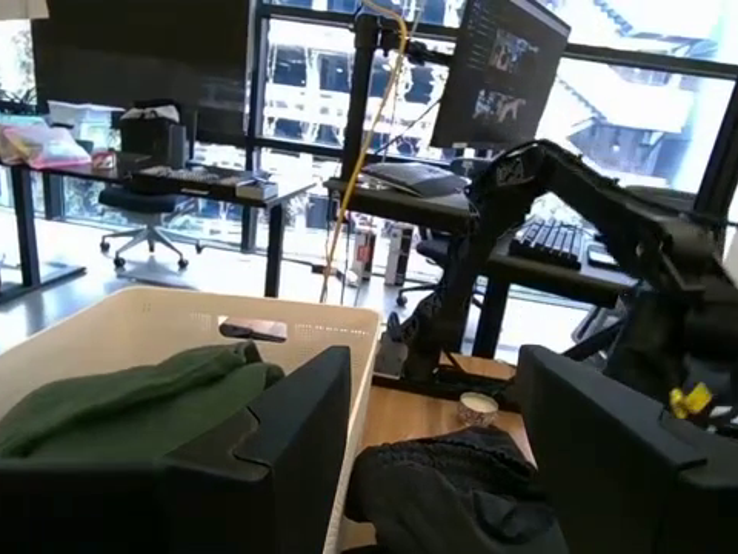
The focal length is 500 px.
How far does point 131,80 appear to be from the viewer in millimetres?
3282

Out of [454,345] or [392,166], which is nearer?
[454,345]

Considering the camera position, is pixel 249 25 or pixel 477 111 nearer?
pixel 477 111

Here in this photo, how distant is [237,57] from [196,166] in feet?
4.146

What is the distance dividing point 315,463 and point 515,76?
1.354m

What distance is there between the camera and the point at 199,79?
10.661ft

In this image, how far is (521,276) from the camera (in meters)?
1.057

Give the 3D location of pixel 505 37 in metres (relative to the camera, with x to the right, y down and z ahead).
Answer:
(0.311, -0.546, 1.129)

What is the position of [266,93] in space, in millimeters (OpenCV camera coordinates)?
(-685, -1233, 3354)

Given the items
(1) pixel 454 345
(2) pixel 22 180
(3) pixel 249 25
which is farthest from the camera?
(3) pixel 249 25

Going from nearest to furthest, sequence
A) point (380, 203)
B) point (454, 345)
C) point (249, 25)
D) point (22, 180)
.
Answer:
point (454, 345) → point (380, 203) → point (22, 180) → point (249, 25)

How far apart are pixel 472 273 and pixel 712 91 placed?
3308 millimetres

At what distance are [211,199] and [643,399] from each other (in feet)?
6.888

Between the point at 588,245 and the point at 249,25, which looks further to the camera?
the point at 249,25

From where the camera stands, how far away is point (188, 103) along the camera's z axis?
330.3 cm

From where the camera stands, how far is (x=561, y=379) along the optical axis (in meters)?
0.082

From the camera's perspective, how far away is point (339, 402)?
9.1 cm

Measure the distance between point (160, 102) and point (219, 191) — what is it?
5.489 feet

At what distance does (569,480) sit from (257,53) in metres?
3.612

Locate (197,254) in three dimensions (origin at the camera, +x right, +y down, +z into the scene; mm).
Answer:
(-1197, -155, 3496)

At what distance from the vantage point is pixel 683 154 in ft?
10.607

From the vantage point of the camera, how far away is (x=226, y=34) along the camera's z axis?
124.09 inches

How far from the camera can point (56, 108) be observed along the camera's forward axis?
2412mm
